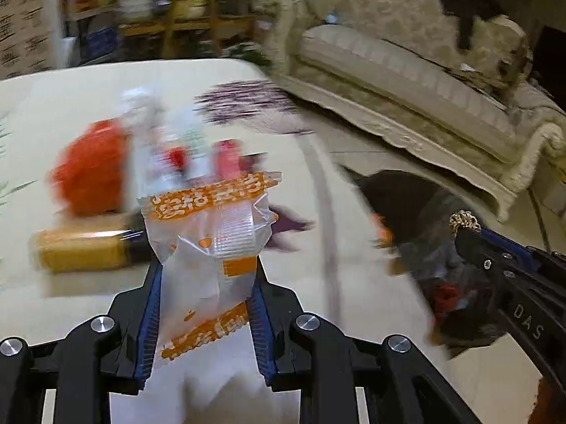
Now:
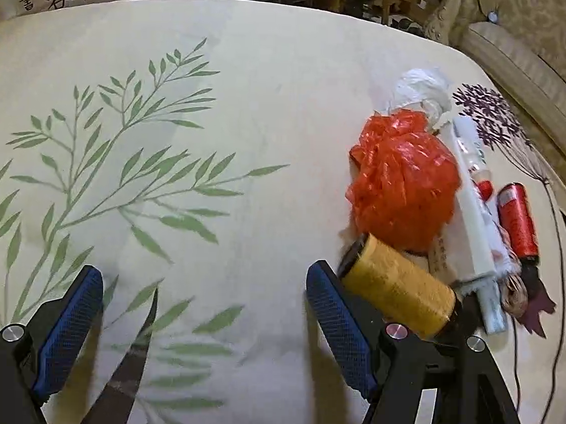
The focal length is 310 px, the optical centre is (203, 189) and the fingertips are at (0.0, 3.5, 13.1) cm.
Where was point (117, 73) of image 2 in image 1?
out of view
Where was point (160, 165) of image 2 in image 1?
out of view
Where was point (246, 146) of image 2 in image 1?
[16, 175]
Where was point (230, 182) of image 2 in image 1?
[3, 197]
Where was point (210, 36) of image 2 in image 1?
[12, 108]
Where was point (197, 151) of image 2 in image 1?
out of view
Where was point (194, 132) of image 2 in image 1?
out of view
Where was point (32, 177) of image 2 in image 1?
out of view
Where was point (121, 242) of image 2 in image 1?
out of view
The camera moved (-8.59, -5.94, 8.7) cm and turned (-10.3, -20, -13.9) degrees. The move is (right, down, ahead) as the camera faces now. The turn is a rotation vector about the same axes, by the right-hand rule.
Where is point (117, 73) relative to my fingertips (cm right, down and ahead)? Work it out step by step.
Match in image 1: out of view, so can't triangulate
Estimated depth ≈ 22.1 cm
Right of the camera ≈ -6.7 cm
Down from the camera ≈ -9.0 cm
From the fingertips = (right, down, depth) - fingertips = (-6.7, -9.0, 22.1) - (0.0, 3.5, 13.1) = (-6.7, -12.5, 9.0) cm
Between the fingers? no
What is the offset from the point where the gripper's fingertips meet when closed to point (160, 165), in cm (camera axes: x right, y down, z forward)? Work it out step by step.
Match in image 1: out of view, so can't triangulate
Estimated depth ≈ 16.3 cm
Right of the camera = (x - centre x) * depth / focal length = (160 - 203) * 16.3 / 310 = -2.3 cm
Down from the camera = (y - centre y) * depth / focal length = (165 - 189) * 16.3 / 310 = -1.3 cm
From the fingertips = (right, down, depth) - fingertips = (-2.3, -1.3, 16.3) - (0.0, 3.5, 13.1) = (-2.3, -4.8, 3.2) cm
Between the fingers? no
